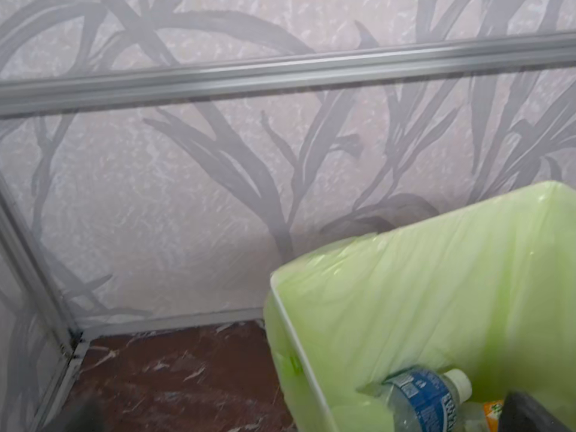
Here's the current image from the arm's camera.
**If this photo were rotated a quarter turn anticlockwise, which part would the white cap near <455, 375> end up in, bottom or top?
Options: top | bottom**
top

**Could the gripper sweep through the whole left half of the photo and hit the white-capped bottle near <423, 395>?
Options: yes | no**
no

**Would moving the gripper right in the camera's view bring it closer to the white cap near <455, 375>?
Options: yes | no**
yes

